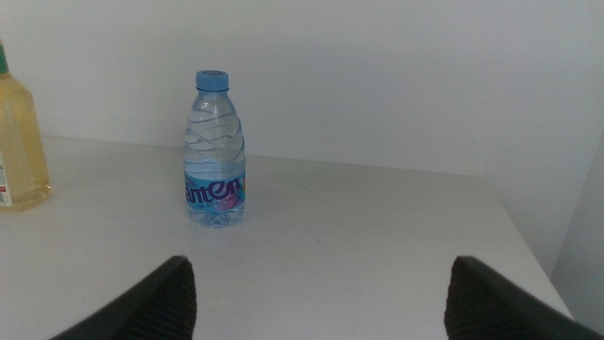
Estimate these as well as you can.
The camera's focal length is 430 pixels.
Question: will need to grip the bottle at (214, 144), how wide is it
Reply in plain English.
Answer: The bottle at (214, 144) is roughly 63 mm across.

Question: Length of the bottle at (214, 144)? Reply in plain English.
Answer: The overall length of the bottle at (214, 144) works out to 170 mm.

